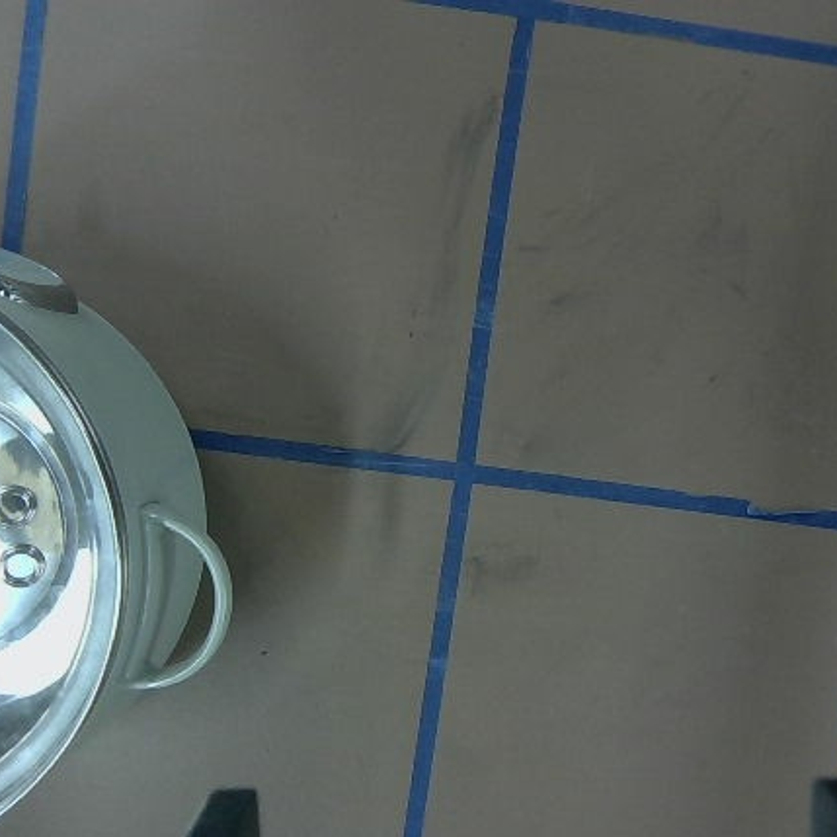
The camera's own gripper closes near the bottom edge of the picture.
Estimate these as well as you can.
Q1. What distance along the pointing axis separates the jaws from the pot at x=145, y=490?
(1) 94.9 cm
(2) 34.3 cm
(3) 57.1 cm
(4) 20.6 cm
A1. (4)

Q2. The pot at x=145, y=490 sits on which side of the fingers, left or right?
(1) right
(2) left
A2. (2)

